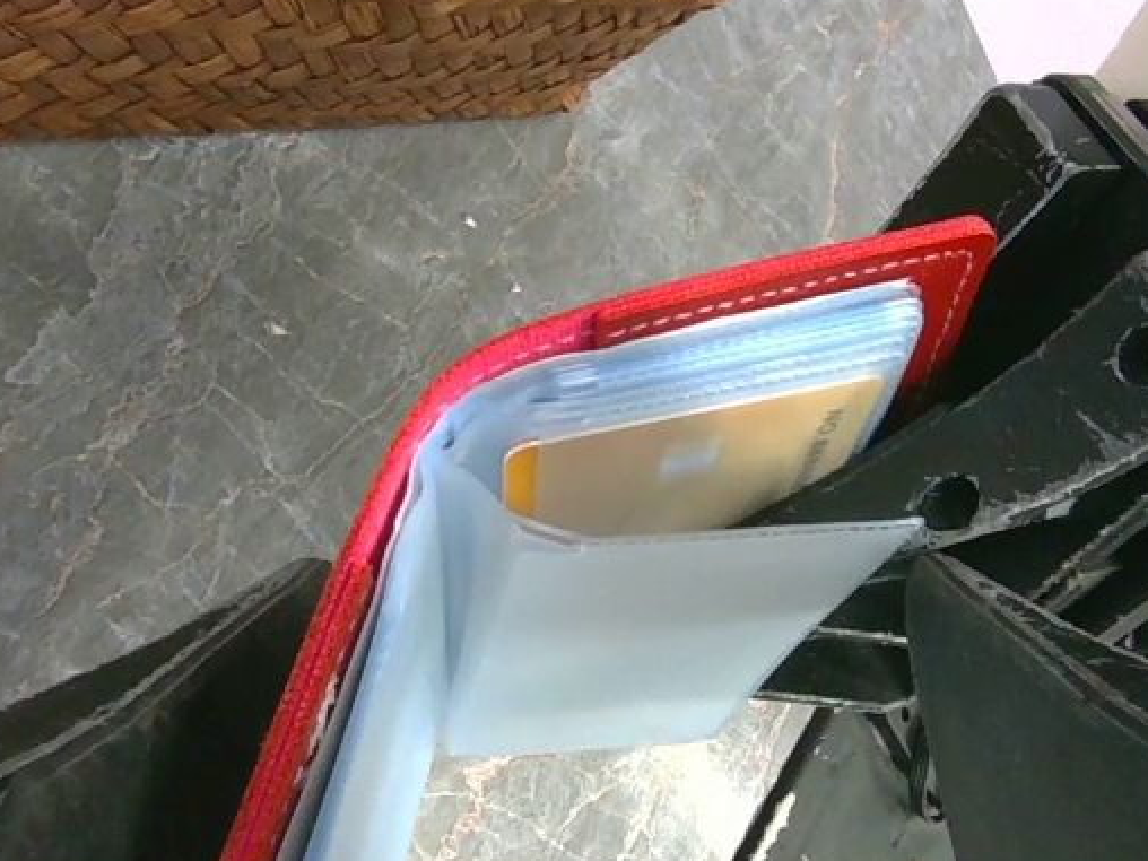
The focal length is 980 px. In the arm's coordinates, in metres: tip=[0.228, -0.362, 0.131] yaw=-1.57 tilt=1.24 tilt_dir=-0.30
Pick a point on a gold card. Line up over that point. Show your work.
Gold card: pixel (667, 475)
Where the gripper would land: (297, 626)
Gap right in the picture ≈ -0.007 m (as if seen from straight overhead; perspective puts the point's pixel right of the landing spot)
Gap up in the picture ≈ 0.012 m
Picture right, in the arm's axes = (cos(yaw), sin(yaw)) = (cos(-1.57), sin(-1.57)) = (0.001, -1.000)
Picture up, in the arm's axes = (-sin(yaw), cos(yaw)) = (1.000, 0.001)
Move = gap right × picture right + gap up × picture up = -0.007 × (0.001, -1.000) + 0.012 × (1.000, 0.001) = (0.012, 0.007) m
New position = tip + move = (0.228, -0.362) + (0.012, 0.007) = (0.240, -0.355) m
Distance to move = √(0.012² + 0.007²) = 0.014 m
Lined up before the move (within 0.02 m)? 0.014 < 0.02, so yes
